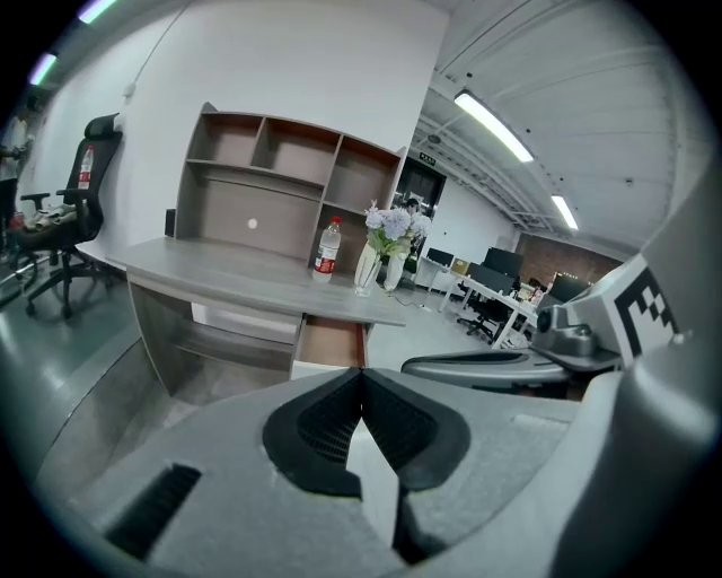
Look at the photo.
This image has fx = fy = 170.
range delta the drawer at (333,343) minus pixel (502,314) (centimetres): -165
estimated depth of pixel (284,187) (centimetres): 64
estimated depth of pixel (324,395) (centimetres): 7
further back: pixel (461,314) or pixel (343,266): pixel (461,314)
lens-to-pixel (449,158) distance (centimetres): 265
